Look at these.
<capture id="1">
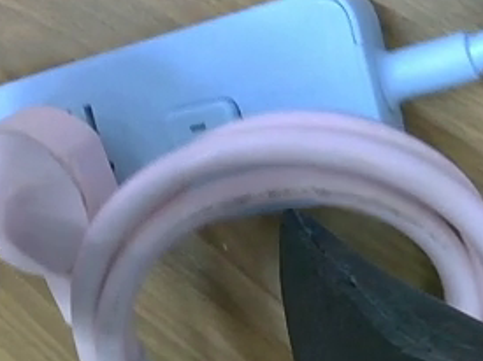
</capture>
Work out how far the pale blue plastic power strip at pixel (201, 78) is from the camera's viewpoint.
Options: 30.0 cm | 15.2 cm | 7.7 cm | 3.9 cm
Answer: 15.2 cm
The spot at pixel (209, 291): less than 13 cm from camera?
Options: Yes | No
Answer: No
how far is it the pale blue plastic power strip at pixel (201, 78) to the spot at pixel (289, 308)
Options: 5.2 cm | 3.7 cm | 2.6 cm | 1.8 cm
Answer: 5.2 cm
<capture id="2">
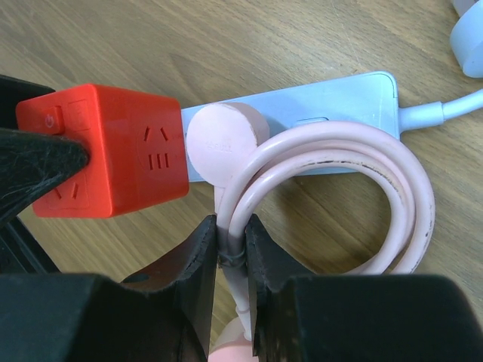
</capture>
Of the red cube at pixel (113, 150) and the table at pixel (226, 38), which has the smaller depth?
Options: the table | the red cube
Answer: the red cube
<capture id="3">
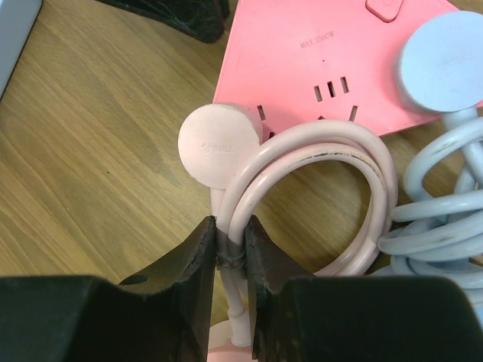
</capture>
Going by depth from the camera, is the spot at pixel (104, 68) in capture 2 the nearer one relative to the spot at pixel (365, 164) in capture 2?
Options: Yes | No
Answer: No
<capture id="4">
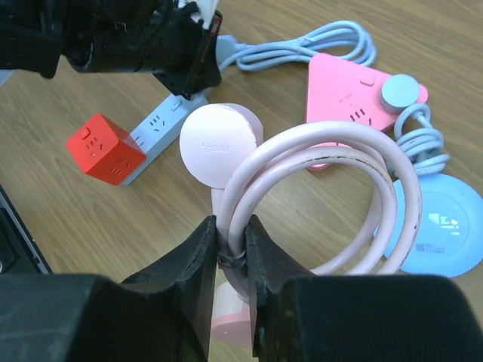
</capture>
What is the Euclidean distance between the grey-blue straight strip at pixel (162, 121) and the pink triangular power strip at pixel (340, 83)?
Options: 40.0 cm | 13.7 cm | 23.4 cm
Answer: 23.4 cm
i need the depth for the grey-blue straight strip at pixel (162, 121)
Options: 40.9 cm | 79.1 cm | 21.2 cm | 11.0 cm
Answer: 40.9 cm
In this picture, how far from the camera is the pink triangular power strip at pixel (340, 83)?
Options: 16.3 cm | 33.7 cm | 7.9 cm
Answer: 33.7 cm
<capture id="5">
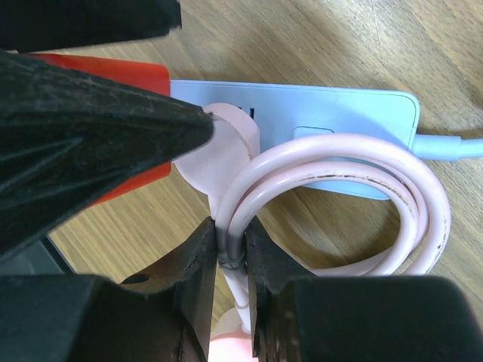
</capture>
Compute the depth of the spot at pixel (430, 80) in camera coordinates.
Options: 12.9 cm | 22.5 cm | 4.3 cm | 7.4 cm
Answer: 12.9 cm
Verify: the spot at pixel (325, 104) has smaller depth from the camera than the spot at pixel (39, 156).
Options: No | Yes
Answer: No
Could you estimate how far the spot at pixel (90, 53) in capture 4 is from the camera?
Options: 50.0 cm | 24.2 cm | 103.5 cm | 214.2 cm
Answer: 24.2 cm
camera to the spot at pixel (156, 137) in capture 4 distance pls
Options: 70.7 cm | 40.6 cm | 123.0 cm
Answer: 40.6 cm
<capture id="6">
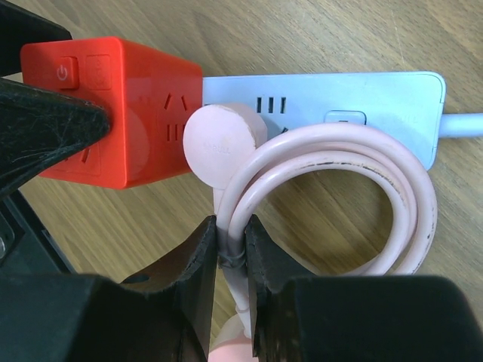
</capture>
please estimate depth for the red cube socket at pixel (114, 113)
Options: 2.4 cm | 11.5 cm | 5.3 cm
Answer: 11.5 cm
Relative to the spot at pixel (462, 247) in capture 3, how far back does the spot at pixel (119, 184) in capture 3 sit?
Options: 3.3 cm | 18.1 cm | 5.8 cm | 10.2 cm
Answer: 10.2 cm
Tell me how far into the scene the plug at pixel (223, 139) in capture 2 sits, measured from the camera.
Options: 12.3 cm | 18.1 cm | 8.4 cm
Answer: 12.3 cm
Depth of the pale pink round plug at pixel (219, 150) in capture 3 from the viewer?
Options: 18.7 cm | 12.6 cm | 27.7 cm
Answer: 12.6 cm
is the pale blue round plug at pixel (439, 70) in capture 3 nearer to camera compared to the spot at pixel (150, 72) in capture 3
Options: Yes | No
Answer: Yes
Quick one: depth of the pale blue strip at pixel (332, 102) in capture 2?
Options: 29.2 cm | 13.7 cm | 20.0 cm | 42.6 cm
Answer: 13.7 cm
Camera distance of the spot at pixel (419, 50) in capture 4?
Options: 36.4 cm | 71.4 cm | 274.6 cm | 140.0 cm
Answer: 36.4 cm
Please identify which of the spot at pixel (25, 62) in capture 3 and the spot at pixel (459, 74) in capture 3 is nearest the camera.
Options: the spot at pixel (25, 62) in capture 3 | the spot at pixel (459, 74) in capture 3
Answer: the spot at pixel (459, 74) in capture 3
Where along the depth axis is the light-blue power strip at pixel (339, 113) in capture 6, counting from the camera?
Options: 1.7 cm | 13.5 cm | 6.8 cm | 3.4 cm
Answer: 13.5 cm
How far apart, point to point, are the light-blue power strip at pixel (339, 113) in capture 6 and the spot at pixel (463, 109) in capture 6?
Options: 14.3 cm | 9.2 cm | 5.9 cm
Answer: 5.9 cm
